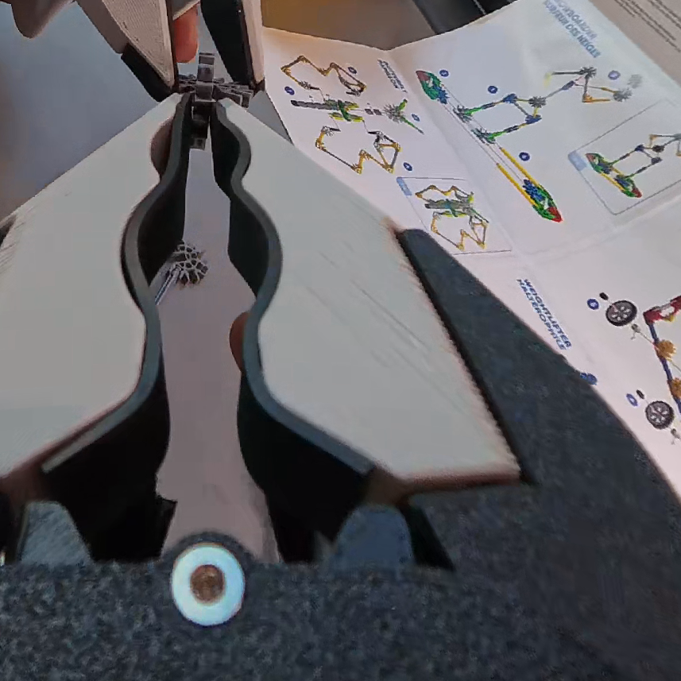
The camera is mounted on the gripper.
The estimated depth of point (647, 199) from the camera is 17.0 inches.
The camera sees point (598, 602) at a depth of 2.7 inches.
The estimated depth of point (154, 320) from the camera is 3.2 inches.
